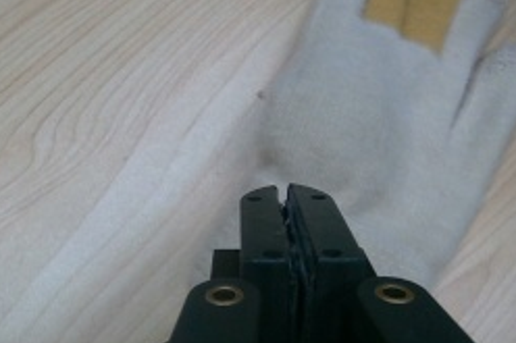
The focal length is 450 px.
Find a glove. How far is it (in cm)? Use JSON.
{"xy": [394, 113], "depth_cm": 17.8}
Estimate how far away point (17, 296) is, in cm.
16.0
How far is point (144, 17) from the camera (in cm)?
20.1
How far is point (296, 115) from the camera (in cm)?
16.9
